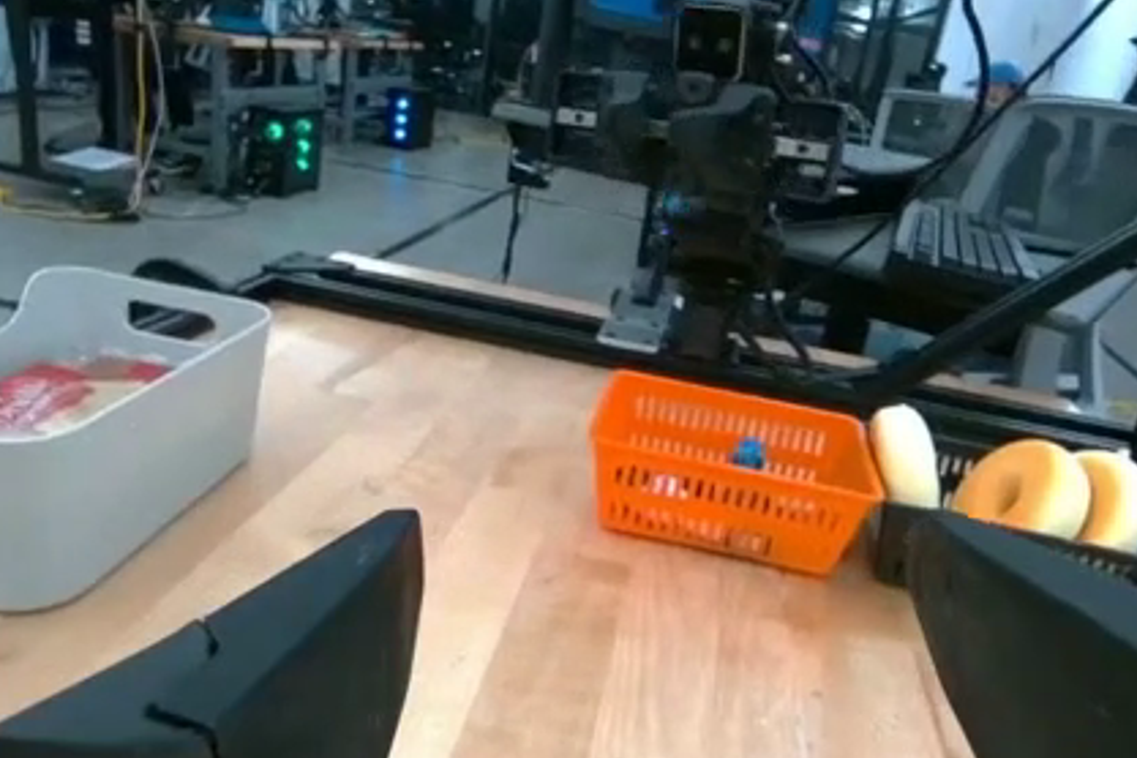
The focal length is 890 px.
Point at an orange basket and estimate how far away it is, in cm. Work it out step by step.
Position in the image: (778, 513)
Endpoints: (594, 446), (877, 504)
Size in pixels = sqrt((877 - 594)^2 + (504 - 446)^2) = 289 px
Actual size ≈ 14.5 cm
Depth = focal length * actual size / size in pixels = 890 * 14.5 / 289 = 44.7 cm
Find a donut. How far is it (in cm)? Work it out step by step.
Position in the image: (1026, 486)
Endpoints: (971, 471), (1088, 497)
Size in pixels = sqrt((1088 - 971)^2 + (497 - 471)^2) = 120 px
Actual size ≈ 6.4 cm
Depth = focal length * actual size / size in pixels = 890 * 6.4 / 120 = 47.5 cm
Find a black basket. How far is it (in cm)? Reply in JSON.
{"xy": [887, 554], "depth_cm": 46.6}
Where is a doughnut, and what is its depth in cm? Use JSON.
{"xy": [906, 456], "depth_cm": 46.2}
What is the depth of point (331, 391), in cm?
59.3
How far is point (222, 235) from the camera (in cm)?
388.4
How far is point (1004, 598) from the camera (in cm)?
8.7
